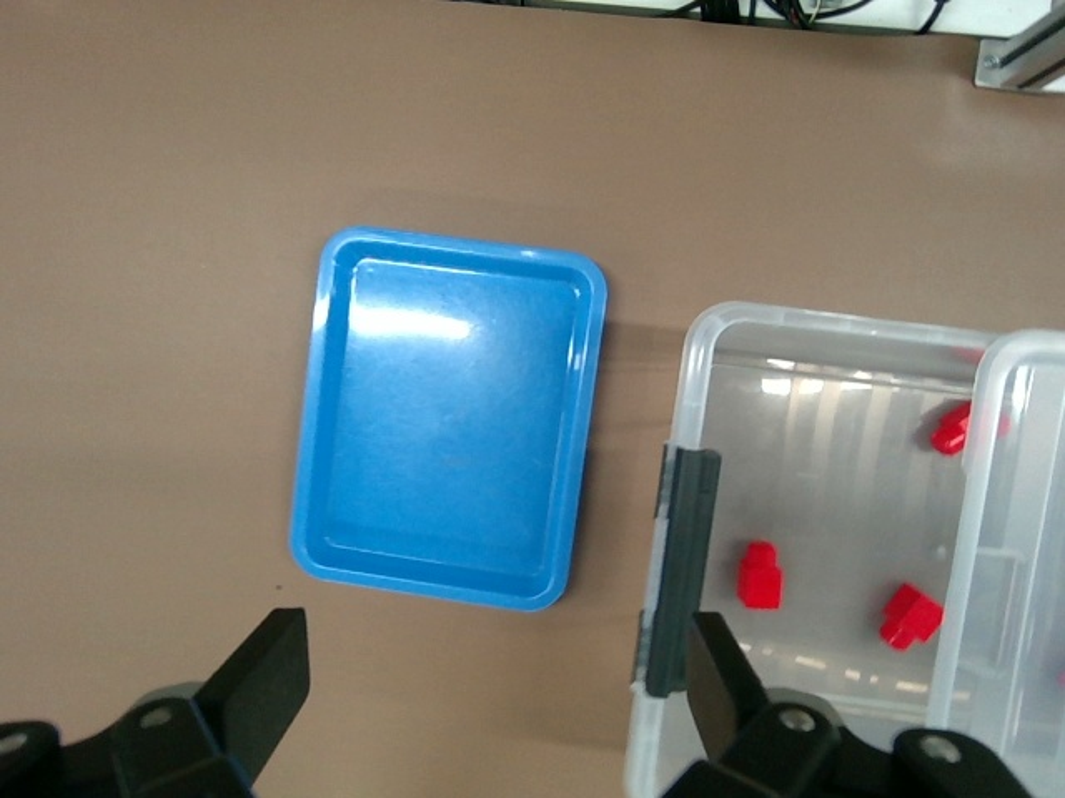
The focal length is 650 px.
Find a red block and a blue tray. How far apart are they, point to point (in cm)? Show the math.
Red block: at (761, 577), depth ≈ 57.8 cm
Blue tray: at (450, 433), depth ≈ 62.0 cm
Offset across the image ≈ 31.3 cm
Depth offset = 62.0 - 57.8 = 4.2 cm
Distance = sqrt(offset across the image^2 + depth offset^2) = sqrt(31.3^2 + 4.2^2) = 31.6 cm
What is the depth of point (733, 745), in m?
0.100
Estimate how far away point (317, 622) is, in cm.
63.8
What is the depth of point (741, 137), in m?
0.590
